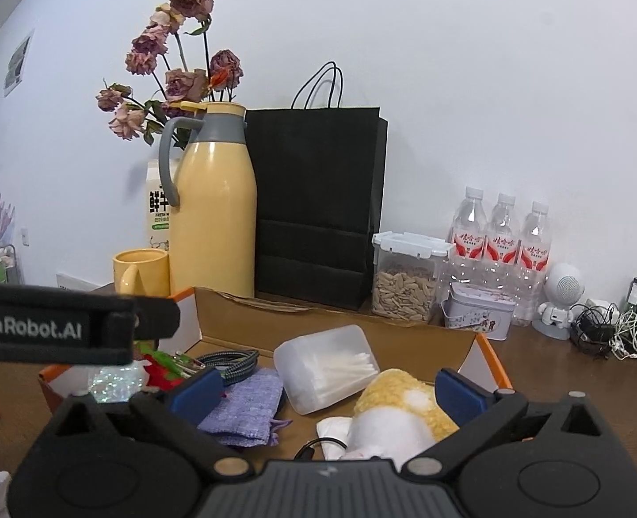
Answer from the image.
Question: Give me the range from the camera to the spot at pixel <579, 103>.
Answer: It's roughly 43.1 cm from the lens.

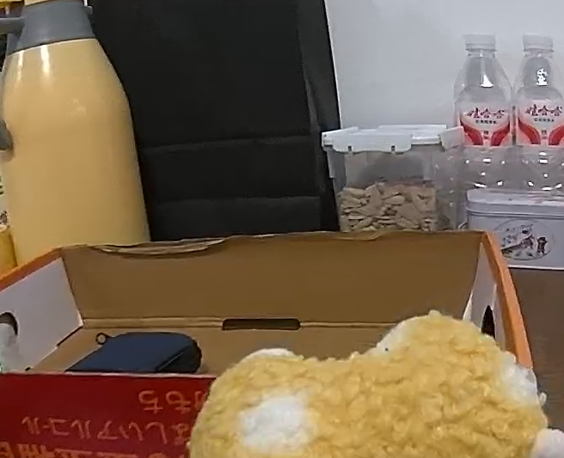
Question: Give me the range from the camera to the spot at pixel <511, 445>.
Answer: It's roughly 13.2 cm from the lens.

